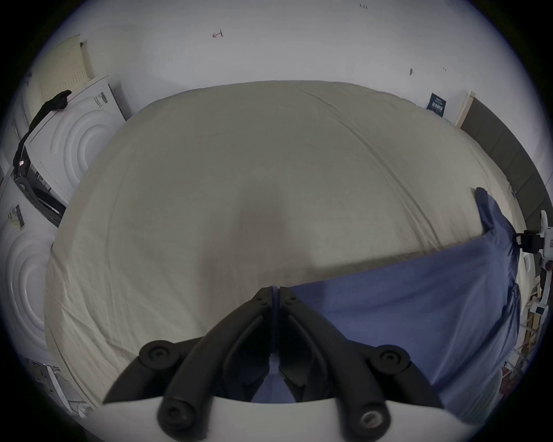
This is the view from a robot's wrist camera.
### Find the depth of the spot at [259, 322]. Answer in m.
approx. 0.071 meters

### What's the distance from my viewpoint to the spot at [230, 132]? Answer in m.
approx. 0.260 meters

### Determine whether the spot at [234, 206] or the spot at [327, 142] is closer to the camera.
the spot at [234, 206]

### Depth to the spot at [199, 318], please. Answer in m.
approx. 0.122 meters

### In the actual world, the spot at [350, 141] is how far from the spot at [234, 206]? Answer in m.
approx. 0.219 meters

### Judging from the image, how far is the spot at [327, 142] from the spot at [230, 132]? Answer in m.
approx. 0.171 meters

